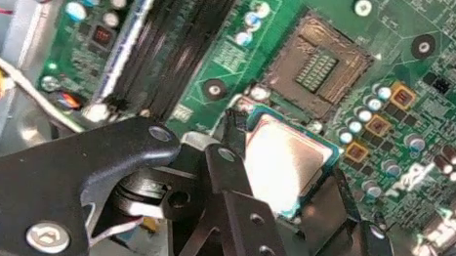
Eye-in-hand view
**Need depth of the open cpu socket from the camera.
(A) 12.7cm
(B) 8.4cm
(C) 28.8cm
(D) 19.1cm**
D

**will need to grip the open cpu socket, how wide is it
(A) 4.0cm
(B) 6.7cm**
A

